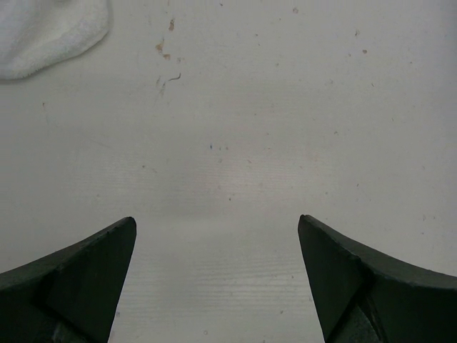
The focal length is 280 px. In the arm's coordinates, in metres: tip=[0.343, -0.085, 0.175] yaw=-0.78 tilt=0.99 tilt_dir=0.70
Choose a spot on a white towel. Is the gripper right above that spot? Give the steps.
White towel: at (43, 32)
Where the gripper would land: (202, 216)
Offset right in the picture ≈ -0.174 m
Offset up in the picture ≈ 0.195 m
Picture right, in the arm's axes = (cos(yaw), sin(yaw)) = (cos(-0.78), sin(-0.78)) = (0.711, -0.703)
Picture up, in the arm's axes = (-sin(yaw), cos(yaw)) = (0.703, 0.711)
Move = offset right * picture right + offset up * picture up = -0.174 * (0.711, -0.703) + 0.195 * (0.703, 0.711) = (0.013, 0.261) m
Goal = tip + move = (0.343, -0.085) + (0.013, 0.261) = (0.356, 0.176) m
Length of the move = sqrt(0.013^2 + 0.261^2) = 0.261 m
Lined up (within 0.02 m)? 0.261 >= 0.02, so no
